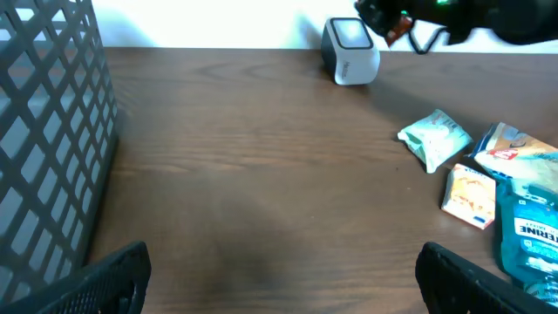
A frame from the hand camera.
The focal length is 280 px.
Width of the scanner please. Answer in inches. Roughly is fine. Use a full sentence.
The physical width of the scanner comes out to 4 inches.
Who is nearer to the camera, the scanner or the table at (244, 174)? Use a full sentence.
Between the scanner and the table, the one that comes first in depth is the table.
